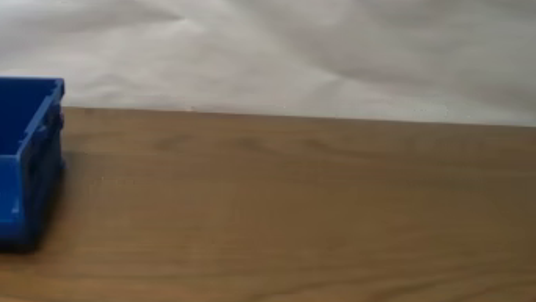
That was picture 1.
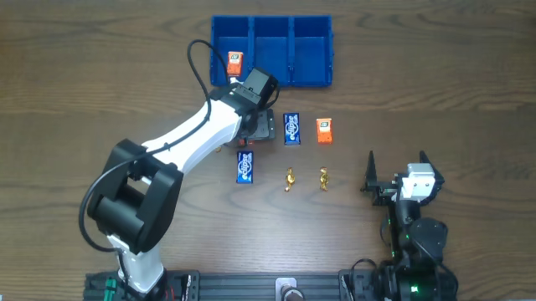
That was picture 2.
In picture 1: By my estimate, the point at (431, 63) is 569 mm from the camera.
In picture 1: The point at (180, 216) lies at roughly 388 mm from the camera.
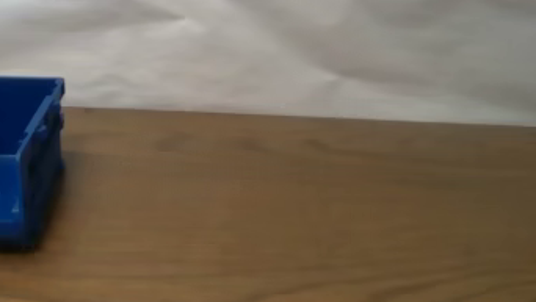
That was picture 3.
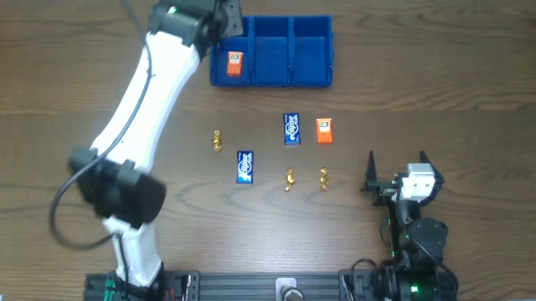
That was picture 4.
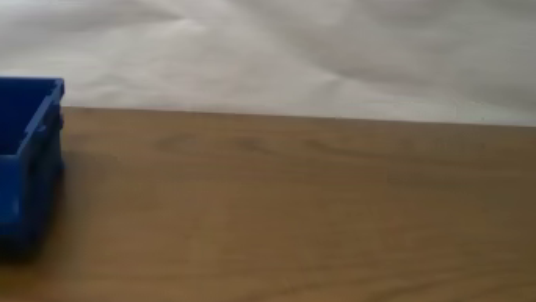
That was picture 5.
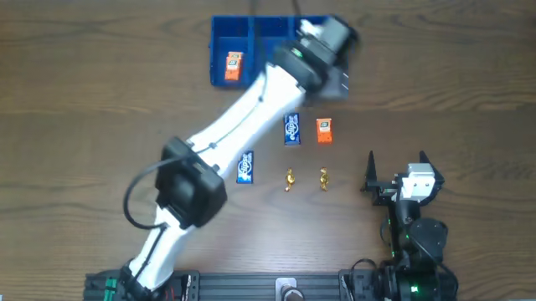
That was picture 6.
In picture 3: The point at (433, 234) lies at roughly 413 mm from the camera.
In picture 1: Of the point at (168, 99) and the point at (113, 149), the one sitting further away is the point at (168, 99).
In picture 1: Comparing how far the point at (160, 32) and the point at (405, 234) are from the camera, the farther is the point at (160, 32).
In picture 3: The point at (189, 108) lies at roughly 559 mm from the camera.
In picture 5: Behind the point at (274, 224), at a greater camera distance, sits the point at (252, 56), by 147 mm.
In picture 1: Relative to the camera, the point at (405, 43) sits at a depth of 556 mm.
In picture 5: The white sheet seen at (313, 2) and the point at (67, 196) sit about 303 mm from each other.
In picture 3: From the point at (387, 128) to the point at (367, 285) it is 251 mm.
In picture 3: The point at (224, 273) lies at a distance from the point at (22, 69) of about 340 mm.
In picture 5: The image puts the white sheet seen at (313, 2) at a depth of 525 mm.
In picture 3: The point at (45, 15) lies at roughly 501 mm from the camera.
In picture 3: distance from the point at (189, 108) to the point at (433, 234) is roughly 280 mm
